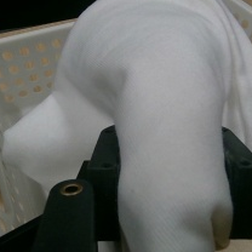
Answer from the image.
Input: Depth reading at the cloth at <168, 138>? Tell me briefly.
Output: From the viewpoint of this photo, the cloth at <168, 138> is 0.065 m away.
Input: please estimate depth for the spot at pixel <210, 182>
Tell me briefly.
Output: The camera sees the spot at pixel <210, 182> at a depth of 0.062 m.
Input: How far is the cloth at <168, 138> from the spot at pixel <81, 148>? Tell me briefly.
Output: The cloth at <168, 138> and the spot at pixel <81, 148> are 0.059 m apart.
